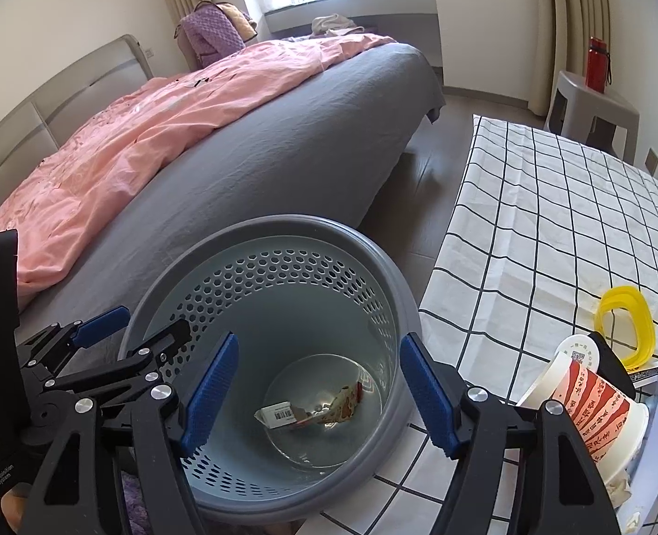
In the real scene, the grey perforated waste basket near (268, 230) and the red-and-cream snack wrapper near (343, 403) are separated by 9.6 in, point to point.
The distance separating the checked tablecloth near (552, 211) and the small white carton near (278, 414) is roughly 16.2 in.
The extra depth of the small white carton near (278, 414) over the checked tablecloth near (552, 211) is 3.8 in.
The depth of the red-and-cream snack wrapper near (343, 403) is 13.8 in.
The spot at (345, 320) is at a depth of 13.2 in.
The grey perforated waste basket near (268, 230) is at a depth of 11.0 in.
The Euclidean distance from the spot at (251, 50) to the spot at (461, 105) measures 49.3 in.
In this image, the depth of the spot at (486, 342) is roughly 7.0 in.
